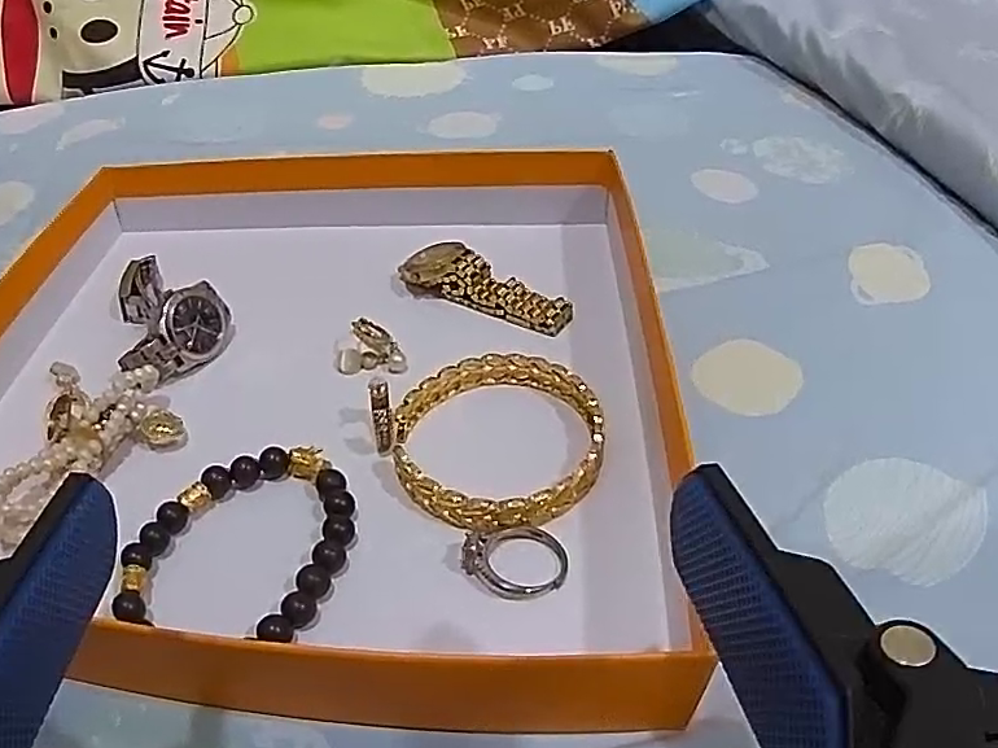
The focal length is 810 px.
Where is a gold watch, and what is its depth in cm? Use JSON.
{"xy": [485, 287], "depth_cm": 26.6}
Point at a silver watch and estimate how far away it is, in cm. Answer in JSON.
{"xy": [183, 315], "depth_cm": 25.3}
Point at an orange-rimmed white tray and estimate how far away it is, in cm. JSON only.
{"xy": [403, 691], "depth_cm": 13.6}
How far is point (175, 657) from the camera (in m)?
0.142
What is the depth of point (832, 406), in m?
0.210
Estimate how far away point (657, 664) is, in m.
0.123
